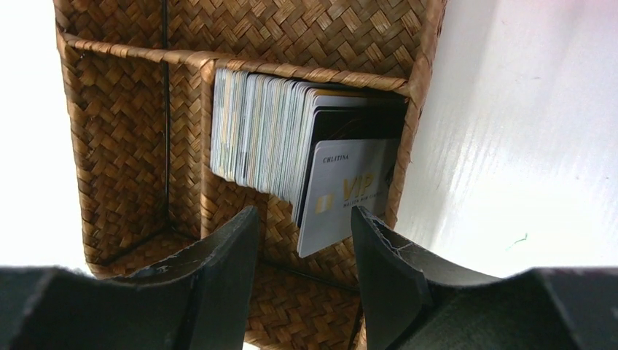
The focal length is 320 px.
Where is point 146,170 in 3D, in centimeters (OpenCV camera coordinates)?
(-12.5, -0.5, 24.5)

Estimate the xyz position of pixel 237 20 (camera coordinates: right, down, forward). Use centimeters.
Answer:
(-4.7, -10.5, 21.1)

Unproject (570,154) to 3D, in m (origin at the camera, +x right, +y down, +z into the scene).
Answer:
(0.145, -0.012, 0.172)

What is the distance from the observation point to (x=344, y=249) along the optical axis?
0.230 metres

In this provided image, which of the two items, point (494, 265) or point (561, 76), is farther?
point (494, 265)

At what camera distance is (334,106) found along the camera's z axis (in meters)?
0.134

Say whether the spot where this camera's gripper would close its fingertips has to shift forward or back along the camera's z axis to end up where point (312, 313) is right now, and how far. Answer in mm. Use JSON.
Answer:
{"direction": "forward", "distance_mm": 63}

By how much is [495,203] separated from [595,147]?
0.185 ft

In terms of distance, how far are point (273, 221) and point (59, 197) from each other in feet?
0.820

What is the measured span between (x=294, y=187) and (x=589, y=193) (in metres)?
0.166

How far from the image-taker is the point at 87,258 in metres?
0.208

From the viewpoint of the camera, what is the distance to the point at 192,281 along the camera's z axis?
65 mm

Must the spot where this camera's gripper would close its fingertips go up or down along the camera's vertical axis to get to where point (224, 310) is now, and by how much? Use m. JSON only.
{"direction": "down", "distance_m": 0.020}

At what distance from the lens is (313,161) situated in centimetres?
13.1

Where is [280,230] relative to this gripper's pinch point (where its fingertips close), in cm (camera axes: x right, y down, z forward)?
(-1.9, 2.5, 9.5)

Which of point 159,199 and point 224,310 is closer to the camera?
point 224,310

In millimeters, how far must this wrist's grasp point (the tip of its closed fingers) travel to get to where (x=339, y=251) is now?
94

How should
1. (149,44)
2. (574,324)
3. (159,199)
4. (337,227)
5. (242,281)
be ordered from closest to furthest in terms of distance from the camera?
(574,324) → (242,281) → (337,227) → (149,44) → (159,199)

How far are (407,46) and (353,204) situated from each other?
9.9 cm

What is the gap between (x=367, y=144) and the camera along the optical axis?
0.506ft

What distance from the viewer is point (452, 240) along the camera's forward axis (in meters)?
0.205

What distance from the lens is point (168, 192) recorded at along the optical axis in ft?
0.886

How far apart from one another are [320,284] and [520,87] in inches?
7.25

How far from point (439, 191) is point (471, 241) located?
1.55 inches

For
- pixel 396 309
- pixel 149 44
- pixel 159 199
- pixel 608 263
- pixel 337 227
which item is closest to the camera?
pixel 396 309

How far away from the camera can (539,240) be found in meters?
0.188
